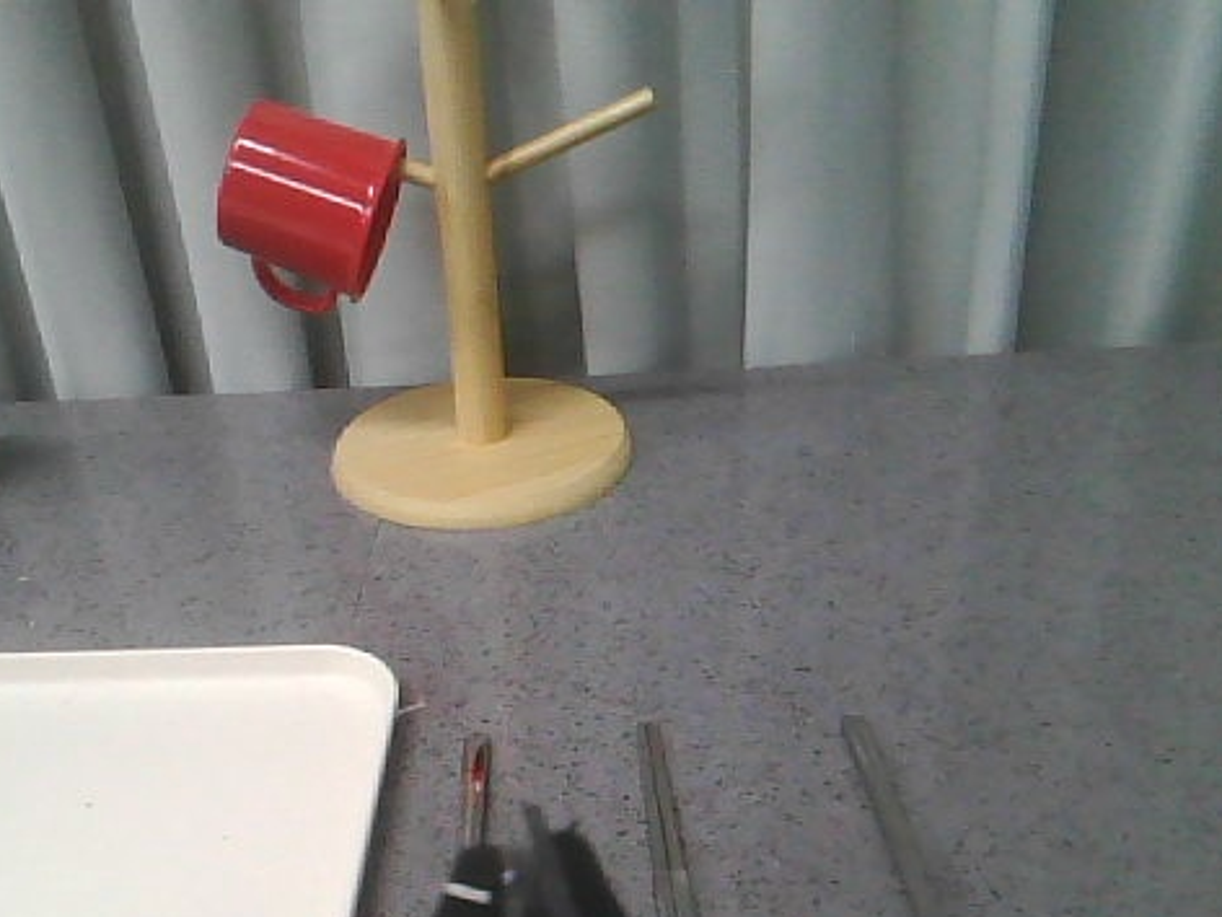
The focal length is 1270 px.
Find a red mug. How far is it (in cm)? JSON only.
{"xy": [309, 187], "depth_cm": 54.8}
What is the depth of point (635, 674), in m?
0.478
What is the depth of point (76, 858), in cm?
41.4
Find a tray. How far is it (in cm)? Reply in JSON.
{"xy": [22, 905], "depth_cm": 39.7}
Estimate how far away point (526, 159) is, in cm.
58.0
